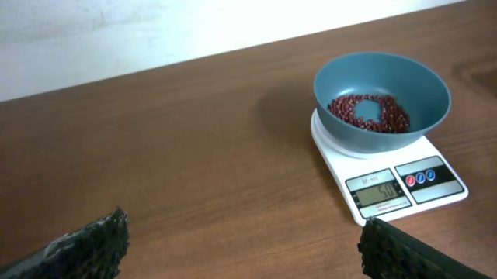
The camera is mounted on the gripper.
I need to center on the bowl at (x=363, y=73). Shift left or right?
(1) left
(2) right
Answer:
(2)
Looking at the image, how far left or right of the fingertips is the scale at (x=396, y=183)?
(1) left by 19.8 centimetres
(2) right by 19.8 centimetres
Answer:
(2)
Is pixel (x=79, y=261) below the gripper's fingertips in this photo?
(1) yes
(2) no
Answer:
(1)
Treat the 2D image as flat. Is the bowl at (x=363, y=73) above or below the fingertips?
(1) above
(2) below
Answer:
(1)
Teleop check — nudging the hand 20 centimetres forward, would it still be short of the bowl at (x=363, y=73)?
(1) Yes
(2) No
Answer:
(1)
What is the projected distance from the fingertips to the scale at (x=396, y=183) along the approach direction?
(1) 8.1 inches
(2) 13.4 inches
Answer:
(1)
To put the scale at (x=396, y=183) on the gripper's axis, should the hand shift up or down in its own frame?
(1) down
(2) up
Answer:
(1)
